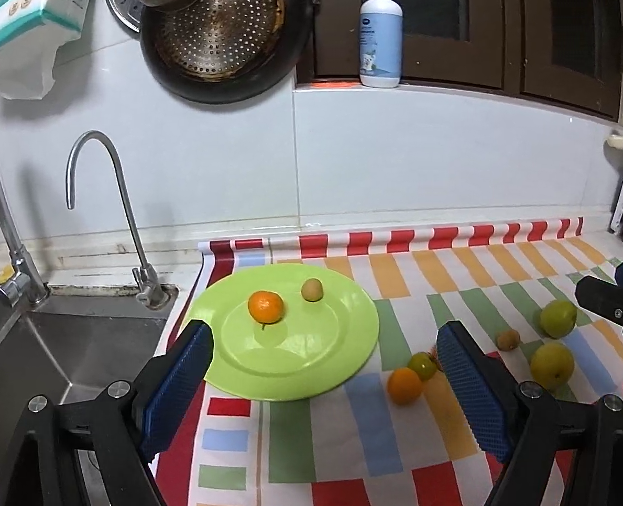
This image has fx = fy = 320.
How far into the scene is the soap bottle at column 381, row 34, counting from the camera?
A) 20.4 cm
B) 61.1 cm
C) 35.3 cm
Answer: C
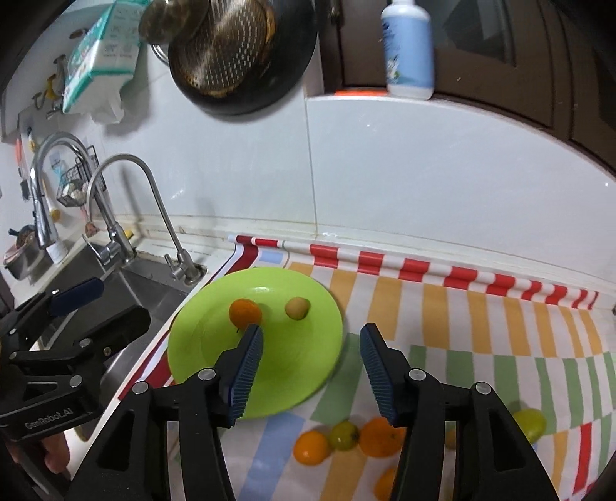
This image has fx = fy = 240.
How far into the scene is the green-yellow fruit at column 344, row 435, counting from the camera?
A) 16.5 cm
B) 9.4 cm
Answer: A
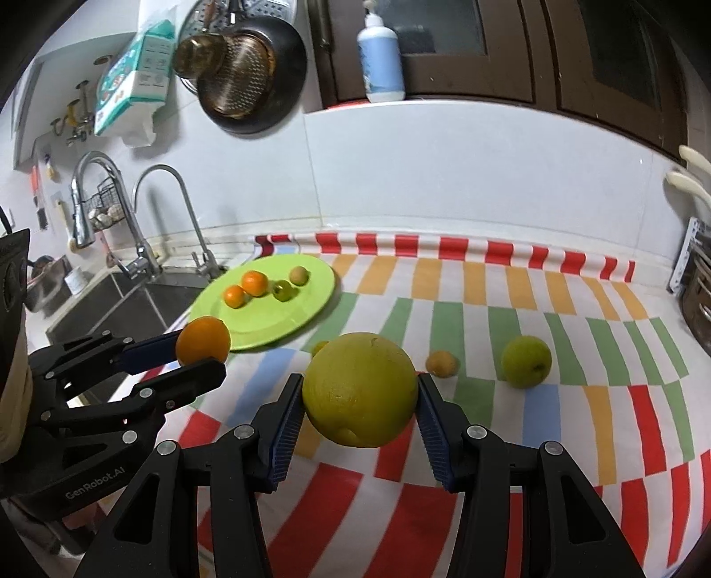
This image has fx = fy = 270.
How far into the scene is the steel sink at column 125, row 298, counting from the camera?
A) 52.6 cm
B) 11.6 cm
C) 24.7 cm
D) 111.7 cm
Answer: A
